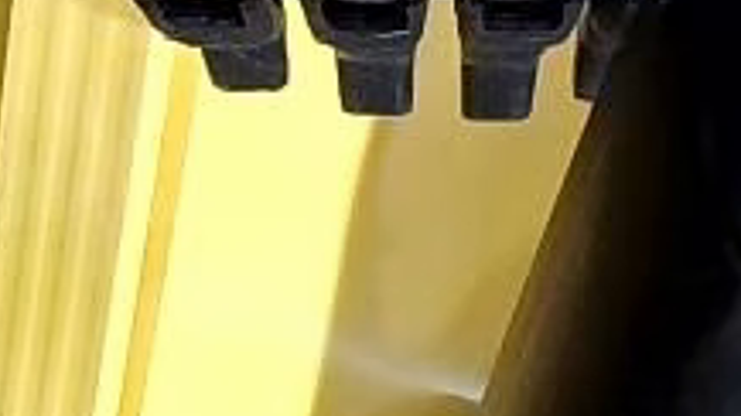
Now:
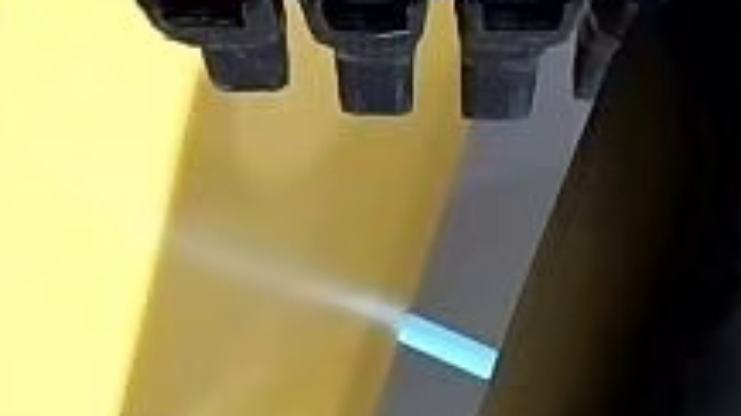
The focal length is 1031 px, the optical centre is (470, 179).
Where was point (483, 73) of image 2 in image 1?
on the gripper
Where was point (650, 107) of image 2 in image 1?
on the gripper
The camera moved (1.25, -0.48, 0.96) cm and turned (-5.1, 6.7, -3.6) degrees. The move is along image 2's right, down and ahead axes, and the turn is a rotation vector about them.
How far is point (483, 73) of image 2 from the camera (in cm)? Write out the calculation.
Same point in image 1: it moves with the camera, so can't triangulate
Depth ≈ 15.1 cm
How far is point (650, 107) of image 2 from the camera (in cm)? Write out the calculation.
Same point in image 1: it moves with the camera, so can't triangulate
Depth ≈ 6.8 cm
